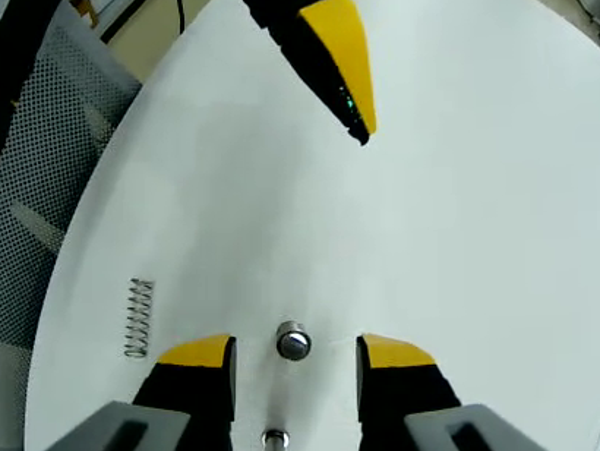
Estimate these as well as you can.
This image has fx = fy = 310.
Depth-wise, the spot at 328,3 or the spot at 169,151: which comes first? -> the spot at 328,3
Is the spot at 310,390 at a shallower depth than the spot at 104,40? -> yep
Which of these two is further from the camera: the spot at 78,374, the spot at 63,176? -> the spot at 63,176
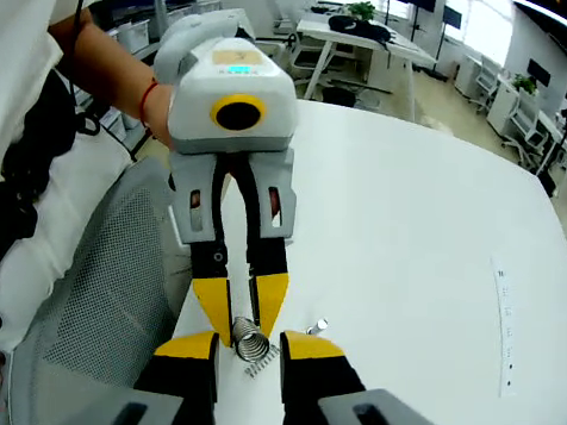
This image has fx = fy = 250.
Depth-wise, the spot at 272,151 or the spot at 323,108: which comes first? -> the spot at 272,151
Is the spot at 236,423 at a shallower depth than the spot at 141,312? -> yep
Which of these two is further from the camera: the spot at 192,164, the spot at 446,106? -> the spot at 446,106
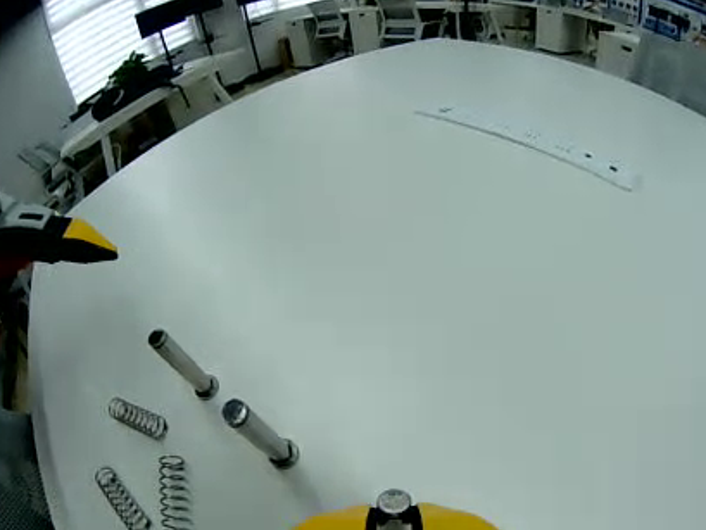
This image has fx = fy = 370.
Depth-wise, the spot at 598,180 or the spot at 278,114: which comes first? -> the spot at 598,180
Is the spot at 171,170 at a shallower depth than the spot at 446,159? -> nope
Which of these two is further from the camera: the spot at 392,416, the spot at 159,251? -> the spot at 159,251
